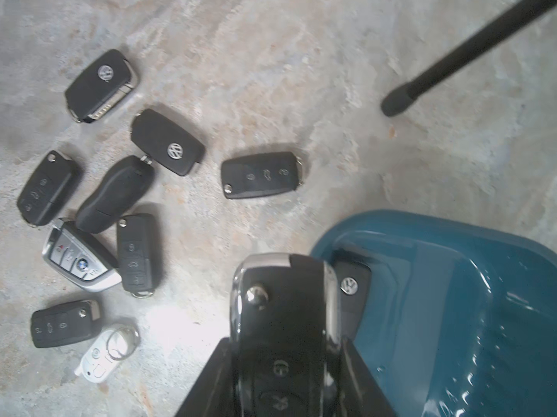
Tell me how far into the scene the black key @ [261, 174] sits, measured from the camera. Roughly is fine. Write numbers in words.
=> Twenty-two centimetres
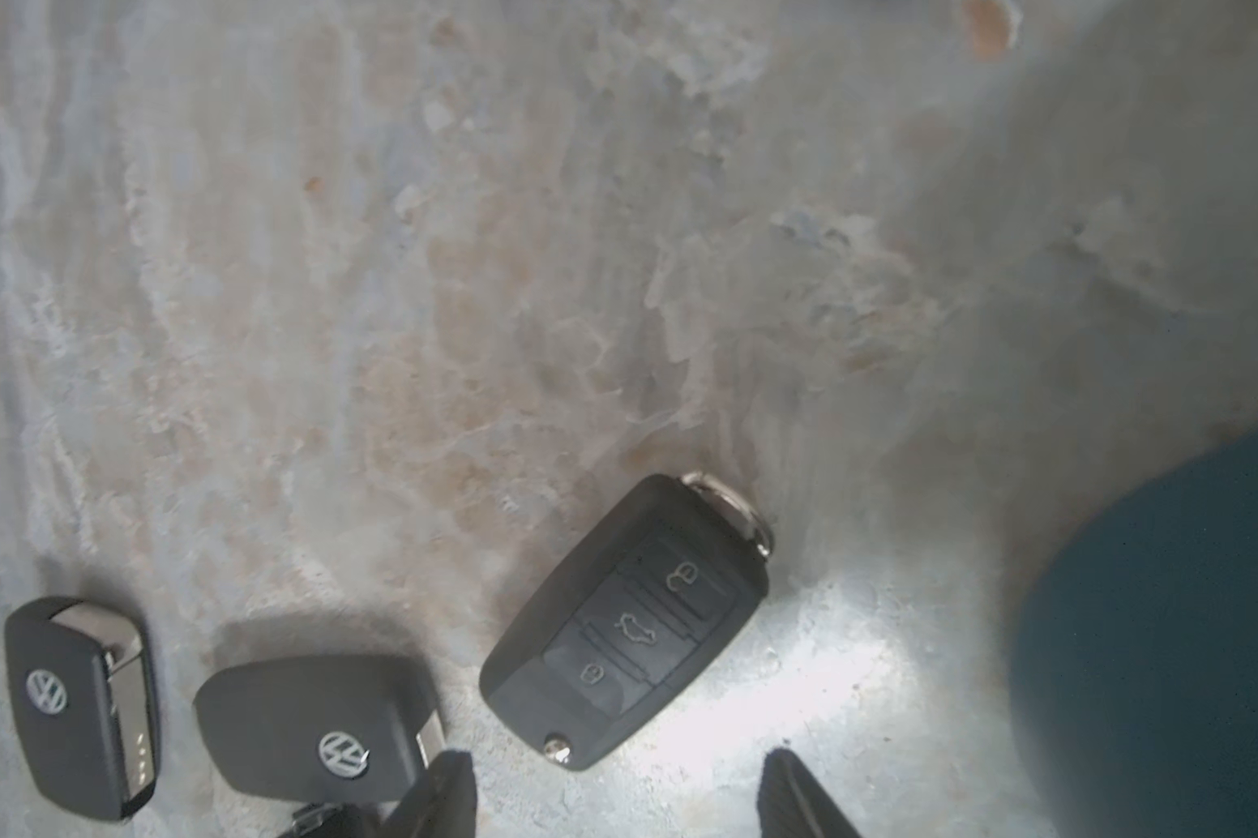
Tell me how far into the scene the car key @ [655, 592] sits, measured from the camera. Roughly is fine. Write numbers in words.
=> Eleven centimetres
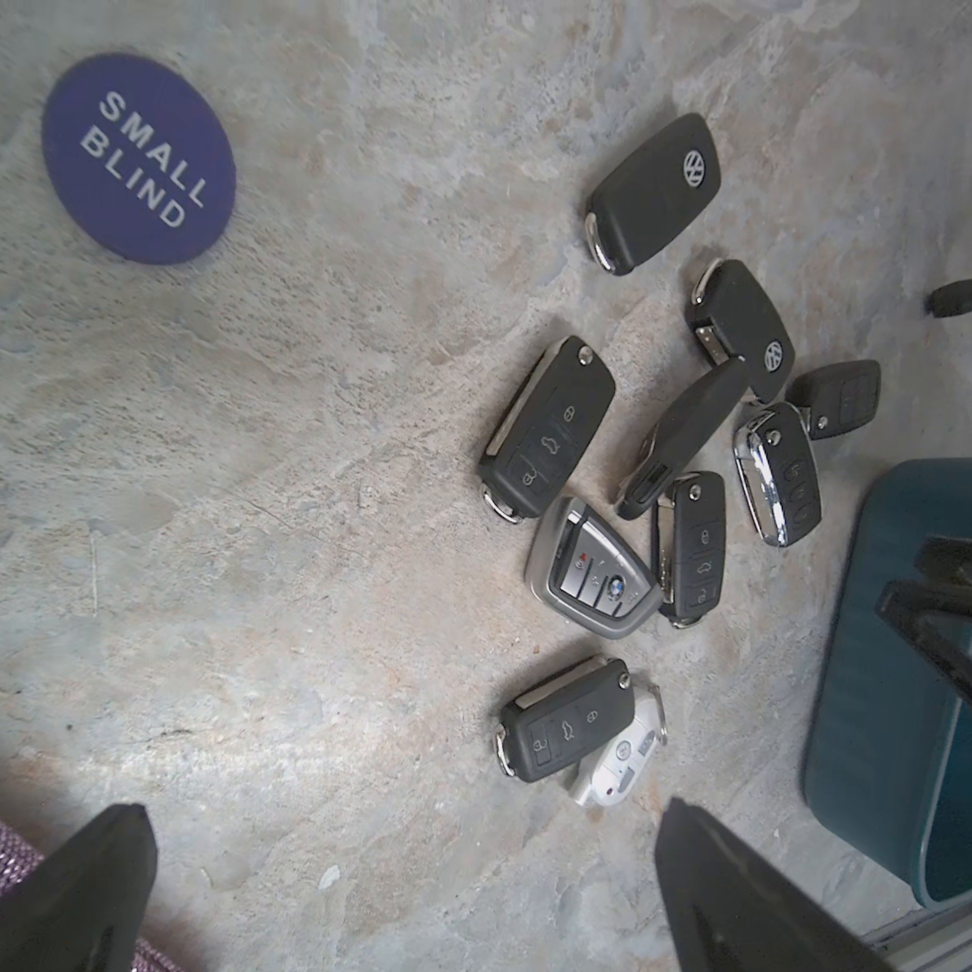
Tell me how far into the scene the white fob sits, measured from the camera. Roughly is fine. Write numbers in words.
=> Twenty-five centimetres
